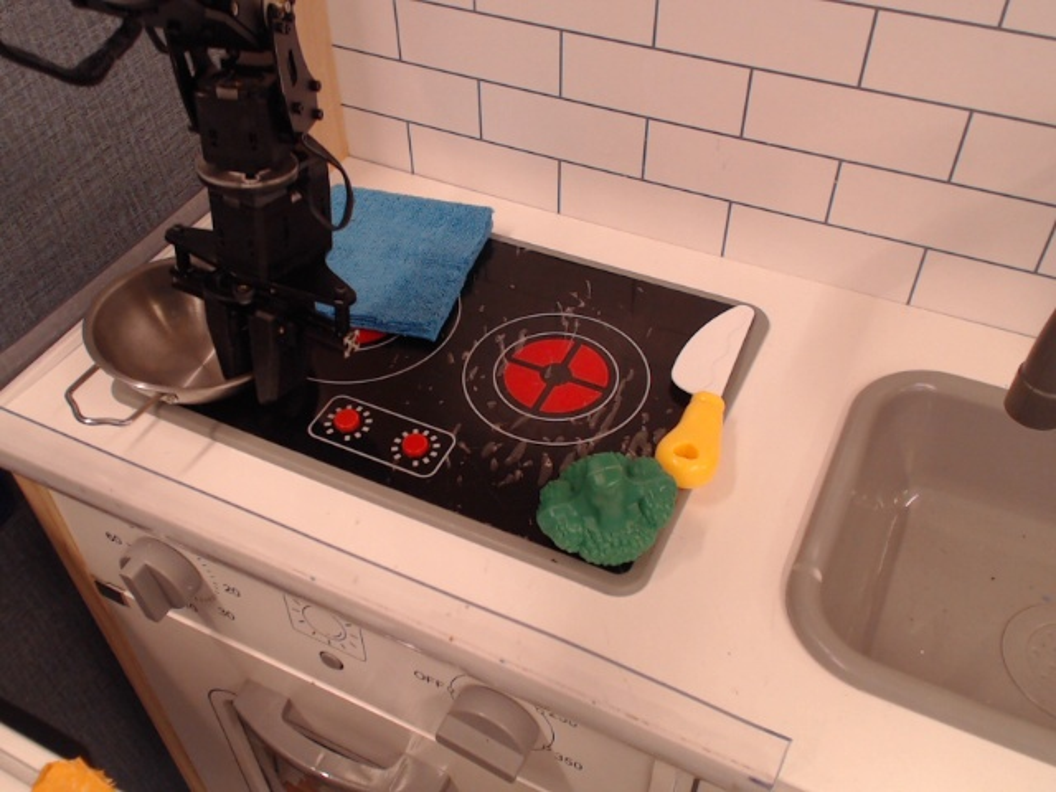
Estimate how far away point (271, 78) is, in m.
0.39
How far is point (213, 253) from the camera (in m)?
0.44
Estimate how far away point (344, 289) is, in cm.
41.8
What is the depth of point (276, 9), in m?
0.36
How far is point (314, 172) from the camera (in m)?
0.42
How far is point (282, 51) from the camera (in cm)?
37.1
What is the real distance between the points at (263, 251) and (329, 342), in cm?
4.6
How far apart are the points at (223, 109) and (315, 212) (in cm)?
6.4
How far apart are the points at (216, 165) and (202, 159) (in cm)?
1.3
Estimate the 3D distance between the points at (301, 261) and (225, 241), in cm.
3.3
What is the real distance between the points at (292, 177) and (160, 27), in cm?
7.7
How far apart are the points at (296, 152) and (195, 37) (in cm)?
7.4
